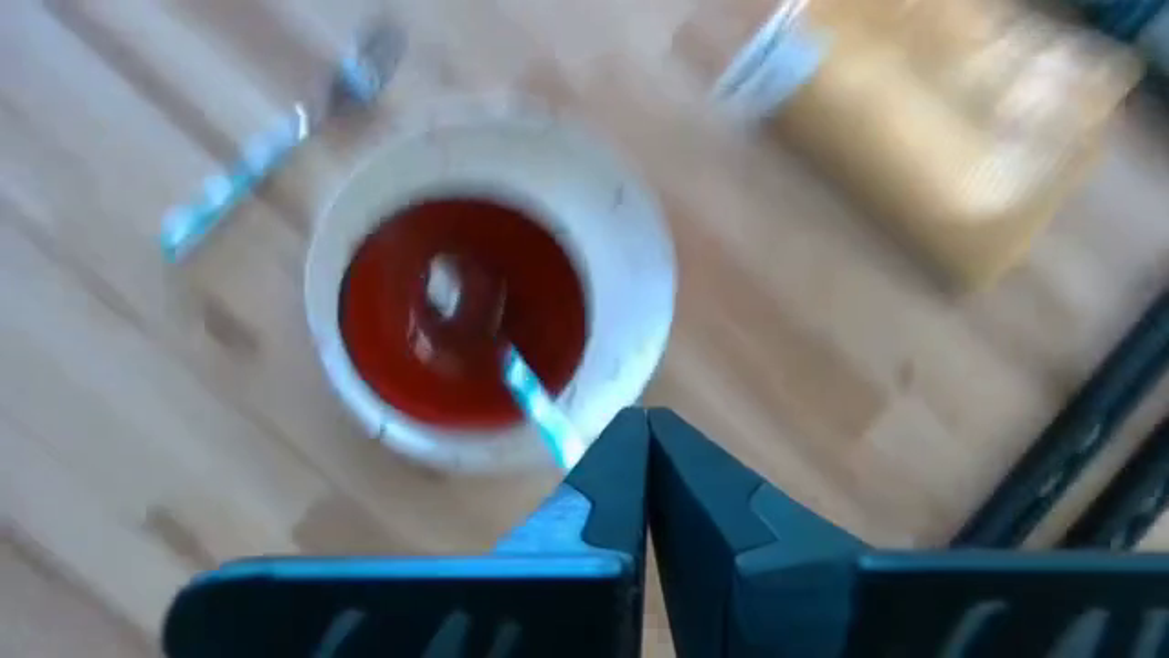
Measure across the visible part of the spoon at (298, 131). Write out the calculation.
Actual span ~ 17.9 cm
Edge pixels: (164, 255), (402, 36)
Span in pixels = sqrt((402 - 164)**2 + (255 - 36)**2) = 323 px
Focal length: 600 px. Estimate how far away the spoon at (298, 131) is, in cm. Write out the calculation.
Depth = focal length * actual span / span in pixels = 600 * 17.9 / 323 = 33.3 cm
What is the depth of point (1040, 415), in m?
0.366
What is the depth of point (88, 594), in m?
0.325
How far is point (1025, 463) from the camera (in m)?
0.362
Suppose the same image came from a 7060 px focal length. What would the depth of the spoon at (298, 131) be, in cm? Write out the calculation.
Depth = focal length * actual span / span in pixels = 7060 * 17.9 / 323 = 391.3 cm
